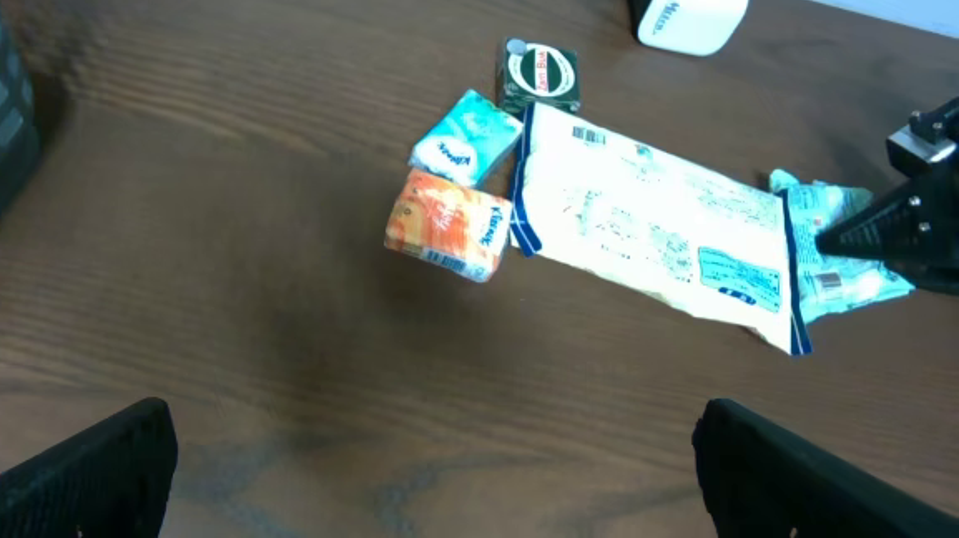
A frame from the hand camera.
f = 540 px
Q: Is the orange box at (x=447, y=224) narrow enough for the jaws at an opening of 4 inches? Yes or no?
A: yes
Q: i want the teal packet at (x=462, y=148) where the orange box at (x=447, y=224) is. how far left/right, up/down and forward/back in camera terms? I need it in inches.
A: 0.4 left / 2.1 down / 1.0 back
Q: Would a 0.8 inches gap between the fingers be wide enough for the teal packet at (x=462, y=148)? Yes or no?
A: no
